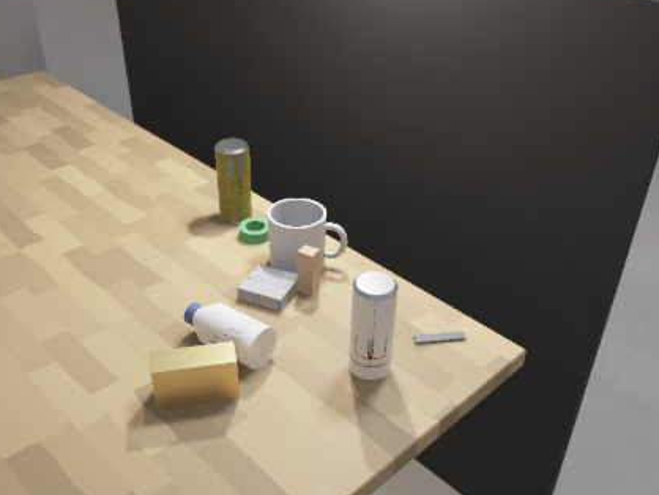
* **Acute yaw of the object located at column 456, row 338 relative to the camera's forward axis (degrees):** 81
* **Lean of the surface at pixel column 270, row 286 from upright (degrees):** 90
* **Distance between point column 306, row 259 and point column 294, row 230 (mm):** 50
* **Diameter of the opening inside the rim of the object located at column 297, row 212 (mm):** 78
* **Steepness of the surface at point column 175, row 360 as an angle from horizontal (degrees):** 0
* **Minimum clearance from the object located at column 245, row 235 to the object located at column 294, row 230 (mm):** 30
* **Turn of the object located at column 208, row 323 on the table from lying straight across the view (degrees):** 35
